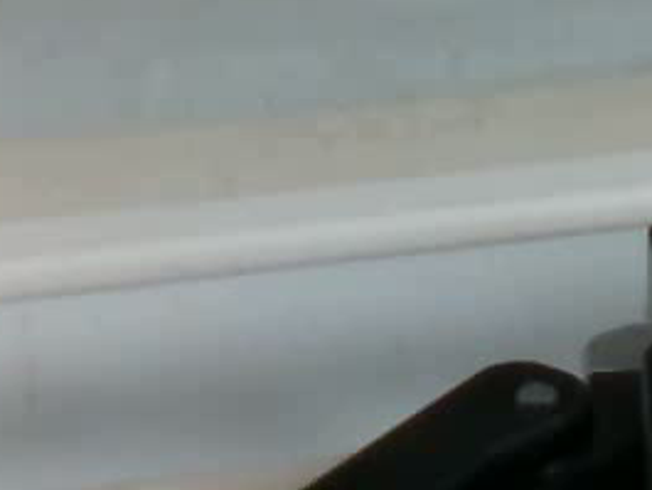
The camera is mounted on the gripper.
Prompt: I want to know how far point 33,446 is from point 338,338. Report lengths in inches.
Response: Close to 2.9 inches.

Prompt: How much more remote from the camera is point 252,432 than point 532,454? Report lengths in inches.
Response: Depth difference is 8.7 inches.

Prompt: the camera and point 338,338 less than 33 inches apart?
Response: Yes.

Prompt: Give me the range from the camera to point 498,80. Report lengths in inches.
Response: Roughly 15.2 inches.

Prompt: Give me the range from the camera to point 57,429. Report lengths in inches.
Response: Close to 14.1 inches.

